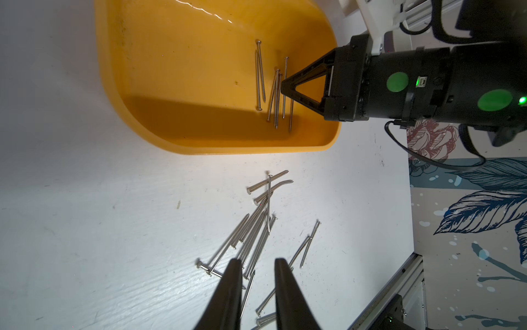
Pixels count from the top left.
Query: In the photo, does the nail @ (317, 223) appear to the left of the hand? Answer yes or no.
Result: no
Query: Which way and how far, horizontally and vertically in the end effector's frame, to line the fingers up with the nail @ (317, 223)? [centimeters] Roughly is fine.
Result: right by 9 centimeters, then down by 14 centimeters
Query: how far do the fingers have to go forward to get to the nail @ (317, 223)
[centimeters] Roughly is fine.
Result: 17 centimeters
